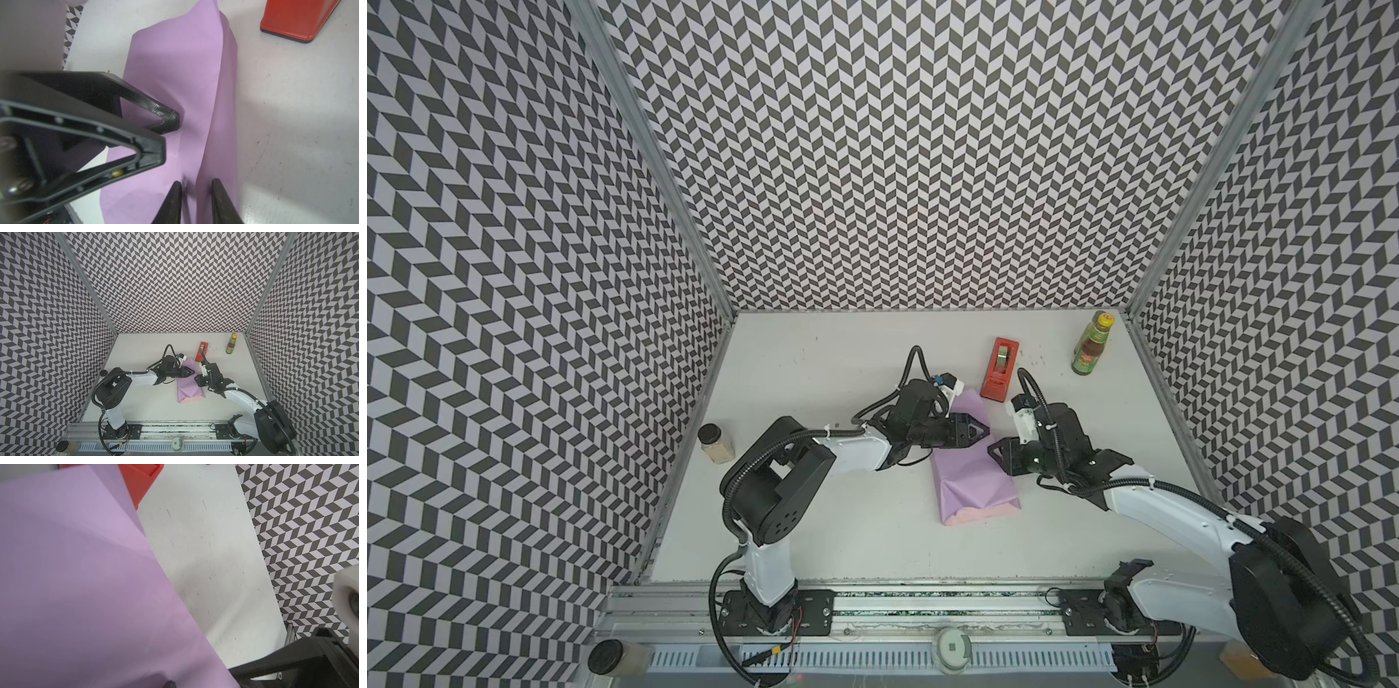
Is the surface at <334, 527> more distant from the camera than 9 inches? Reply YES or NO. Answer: YES.
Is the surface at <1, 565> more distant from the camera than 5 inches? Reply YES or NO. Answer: NO.
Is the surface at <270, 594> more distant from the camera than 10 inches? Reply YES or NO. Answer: YES.
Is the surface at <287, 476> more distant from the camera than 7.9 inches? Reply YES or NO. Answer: YES.
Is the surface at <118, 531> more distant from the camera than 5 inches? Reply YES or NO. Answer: NO.
